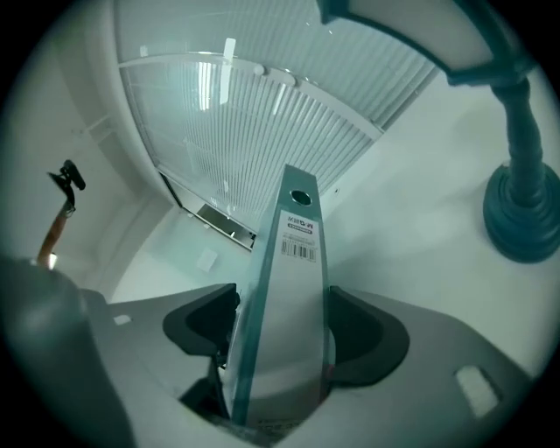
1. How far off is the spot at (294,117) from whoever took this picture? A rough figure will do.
approximately 35 centimeters
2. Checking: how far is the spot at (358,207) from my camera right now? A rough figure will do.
approximately 24 centimeters
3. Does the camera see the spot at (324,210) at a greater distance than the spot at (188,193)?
no
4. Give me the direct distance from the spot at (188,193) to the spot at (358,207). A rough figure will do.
approximately 234 centimeters
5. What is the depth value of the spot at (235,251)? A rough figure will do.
approximately 186 centimeters
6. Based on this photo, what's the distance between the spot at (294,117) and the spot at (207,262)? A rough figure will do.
approximately 191 centimeters
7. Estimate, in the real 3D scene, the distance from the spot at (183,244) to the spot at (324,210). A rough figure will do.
approximately 205 centimeters
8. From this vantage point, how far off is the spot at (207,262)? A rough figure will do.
approximately 165 centimeters
